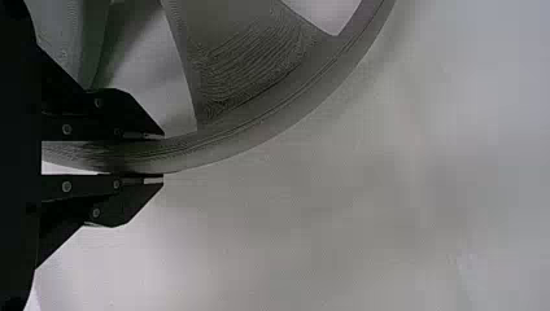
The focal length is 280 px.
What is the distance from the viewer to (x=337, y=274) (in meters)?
0.167

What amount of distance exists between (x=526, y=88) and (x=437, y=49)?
0.057 metres

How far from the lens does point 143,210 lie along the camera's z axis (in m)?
0.176

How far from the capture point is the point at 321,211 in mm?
170

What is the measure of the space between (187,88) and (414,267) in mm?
174

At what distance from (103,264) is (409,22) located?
246 mm

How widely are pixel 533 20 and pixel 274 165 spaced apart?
0.181 meters

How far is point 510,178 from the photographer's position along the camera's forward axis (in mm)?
165

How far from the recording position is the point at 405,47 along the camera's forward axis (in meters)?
0.173

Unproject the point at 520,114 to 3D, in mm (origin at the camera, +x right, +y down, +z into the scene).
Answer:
(147, -26, 166)

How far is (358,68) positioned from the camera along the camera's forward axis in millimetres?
174

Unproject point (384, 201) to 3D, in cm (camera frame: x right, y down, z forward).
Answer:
(6.5, 2.6, 16.8)

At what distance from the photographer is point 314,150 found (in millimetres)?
172

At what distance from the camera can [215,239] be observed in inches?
6.80

